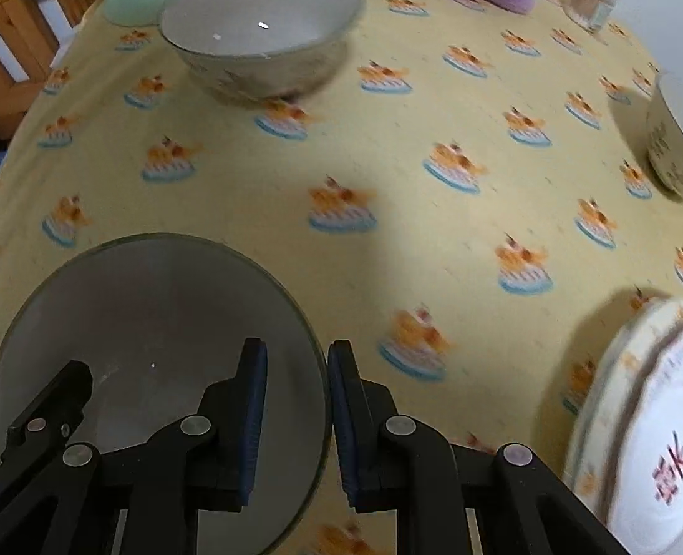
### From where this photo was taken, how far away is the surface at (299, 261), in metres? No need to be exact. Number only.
0.21

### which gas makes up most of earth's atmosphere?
Nitrogen makes up most of Earth's atmosphere.

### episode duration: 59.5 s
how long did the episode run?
The episode ran for 59.5 s.

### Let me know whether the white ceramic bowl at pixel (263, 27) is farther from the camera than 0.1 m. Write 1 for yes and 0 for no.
1

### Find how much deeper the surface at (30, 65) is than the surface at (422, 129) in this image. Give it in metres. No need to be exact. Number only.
0.19

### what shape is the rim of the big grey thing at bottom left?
Its rim is round.

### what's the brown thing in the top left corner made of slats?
It looks like part of a wooden chair.

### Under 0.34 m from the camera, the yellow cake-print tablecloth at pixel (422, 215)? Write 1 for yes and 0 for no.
1

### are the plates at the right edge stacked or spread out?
stacked up

